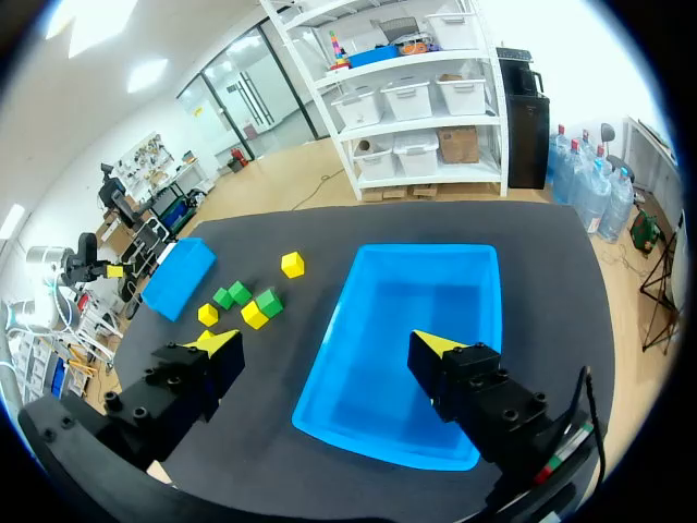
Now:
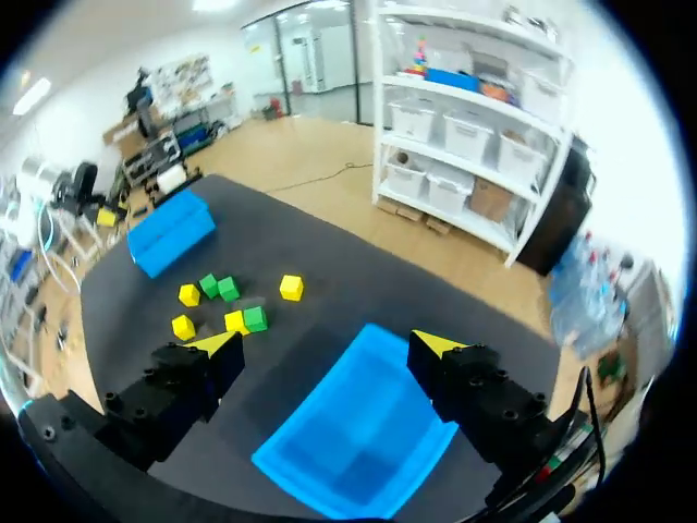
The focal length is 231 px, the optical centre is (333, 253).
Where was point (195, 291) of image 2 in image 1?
[211, 308]
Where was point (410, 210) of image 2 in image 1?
[393, 190]
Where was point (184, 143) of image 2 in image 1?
[169, 222]
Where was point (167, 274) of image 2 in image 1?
[185, 311]
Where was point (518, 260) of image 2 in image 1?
[512, 186]
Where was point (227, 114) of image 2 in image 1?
[197, 181]
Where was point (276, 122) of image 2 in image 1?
[243, 171]
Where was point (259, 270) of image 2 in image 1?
[264, 269]
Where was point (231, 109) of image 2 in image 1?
[199, 175]
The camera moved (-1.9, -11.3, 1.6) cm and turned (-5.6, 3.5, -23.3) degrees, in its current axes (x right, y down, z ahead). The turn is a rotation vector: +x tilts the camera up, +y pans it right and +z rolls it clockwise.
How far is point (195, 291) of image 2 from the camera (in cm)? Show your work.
Match in image 1: (211, 308)
Lens distortion: too large to triangulate
Estimated depth: about 38.4 cm
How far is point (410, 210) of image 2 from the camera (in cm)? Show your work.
Match in image 1: (393, 190)
Lens distortion: small
Corrected for the turn = (393, 190) rotated by (5.6, -3.5, 23.3) degrees = (404, 194)
Shift in y = 194 - 210 = -16 px
Pixels from centre = 194 - 253 = -59 px
Depth = (focal length * move down - pixels from centre * move ahead) / shift = (231 * (-11.3) - (-59) * 1.6) / (-16) = (-2610.3 - (-94.4)) / (-16) = -2515.9 / (-16) = 157.2 cm
